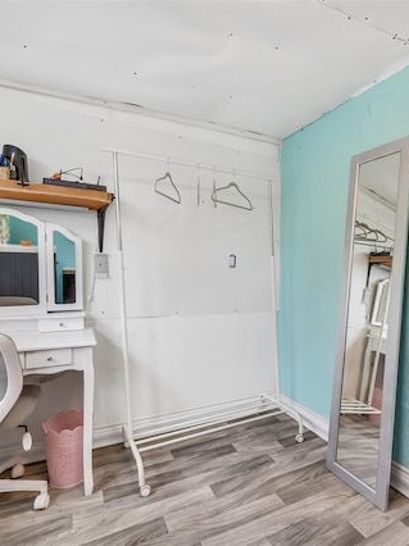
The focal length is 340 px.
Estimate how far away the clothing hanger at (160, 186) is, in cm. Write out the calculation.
Endpoints: (165, 172), (180, 203)
True size ≈ 24.3 cm
Size in the image = √((180 - 165)² + (203 - 172)²) = 34 px
Distance = focal length · true size / size in the image = 340 · 24.3 / 34 = 243.0 cm
